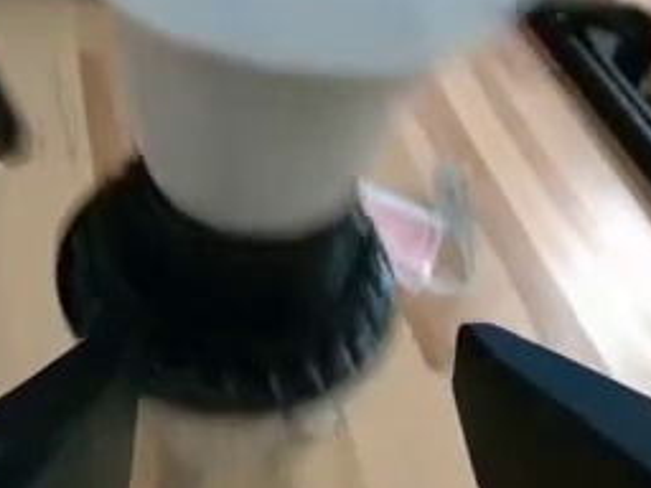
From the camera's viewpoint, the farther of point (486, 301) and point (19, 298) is point (486, 301).
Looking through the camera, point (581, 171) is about 0.52 meters away.
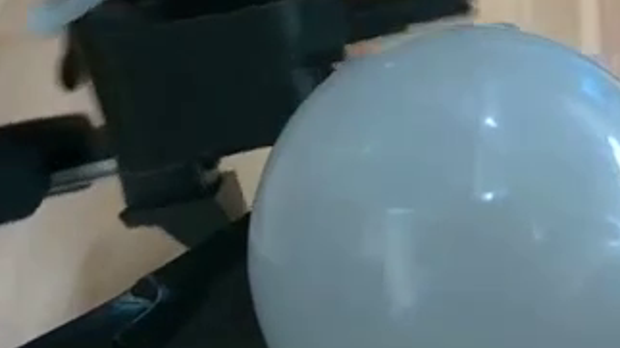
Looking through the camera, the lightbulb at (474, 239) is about 0.07 meters away.
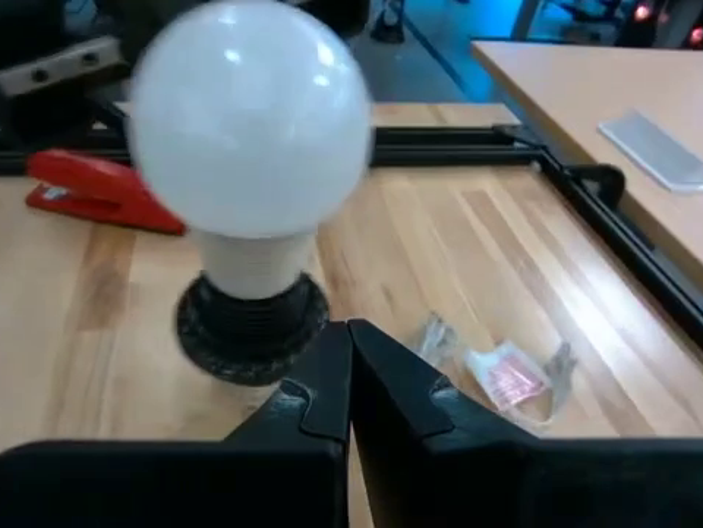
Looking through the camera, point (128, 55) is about 0.18 meters away.
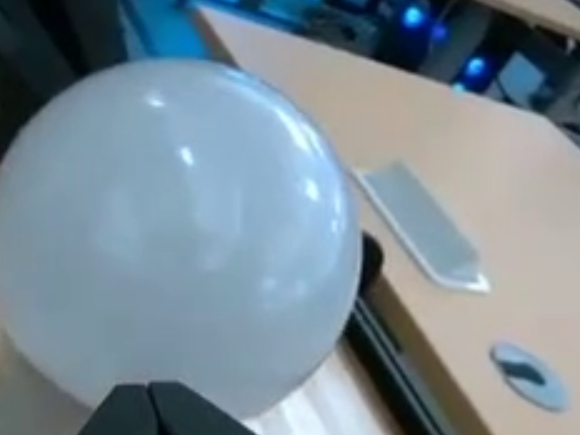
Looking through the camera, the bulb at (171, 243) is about 0.13 meters away.
